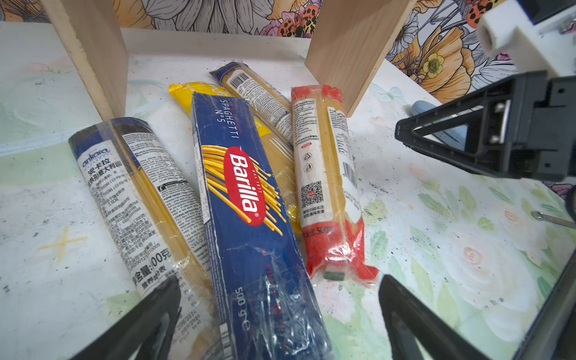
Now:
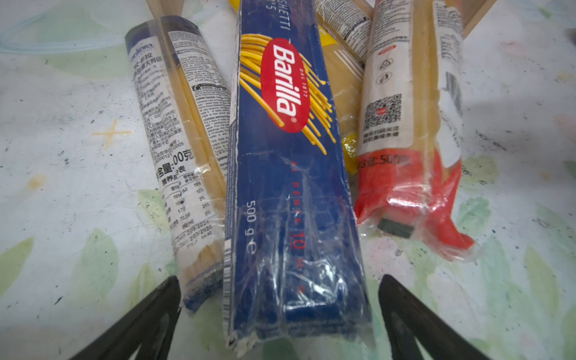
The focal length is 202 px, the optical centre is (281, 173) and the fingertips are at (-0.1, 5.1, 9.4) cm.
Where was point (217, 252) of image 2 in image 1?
[209, 337]
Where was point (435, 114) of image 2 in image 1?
[342, 194]
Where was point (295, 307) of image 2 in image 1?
[284, 358]
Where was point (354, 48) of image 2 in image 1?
[282, 133]
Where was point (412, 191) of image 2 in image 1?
[338, 250]
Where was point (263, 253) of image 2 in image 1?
[256, 327]
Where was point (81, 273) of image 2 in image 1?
out of view
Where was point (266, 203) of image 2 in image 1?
[251, 287]
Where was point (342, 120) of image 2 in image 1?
[285, 195]
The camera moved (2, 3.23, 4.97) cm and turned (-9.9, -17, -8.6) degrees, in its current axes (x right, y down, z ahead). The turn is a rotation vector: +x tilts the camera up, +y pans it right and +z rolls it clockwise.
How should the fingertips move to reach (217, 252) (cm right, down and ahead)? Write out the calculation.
In image 1: (209, 337)
Lens distortion: small
Without the rotation = (209, 337) rotated by (9.9, 17, 8.6) degrees = (259, 271)
Shift in x = 259 - 217 = 42 px
Pixels from centre = 259 - 281 = -22 px
Depth = (focal length * move right - pixels from centre * move ahead) / shift = (202 * 2 - (-22) * 4.97) / 42 = (404 - (-109.34)) / 42 = 513.34 / 42 = 12.2 cm
Right of the camera: about -3.8 cm
Down from the camera: about 4.4 cm
From the fingertips = (right, down, depth) - fingertips = (-3.8, 4.4, 12.2) - (-0.1, 5.1, 9.4) = (-3.7, -0.7, 2.8) cm
If I closed now, would that point be between the fingertips? no
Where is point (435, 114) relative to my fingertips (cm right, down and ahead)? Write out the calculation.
In image 1: (342, 194)
Lens distortion: small, but non-square pixels can throw off triangulation
Estimated depth: about 11.8 cm
Right of the camera: about 9.1 cm
Down from the camera: about -3.2 cm
From the fingertips = (right, down, depth) - fingertips = (9.1, -3.2, 11.8) - (-0.1, 5.1, 9.4) = (9.2, -8.3, 2.4) cm
If I closed now, would that point be between the fingertips? no
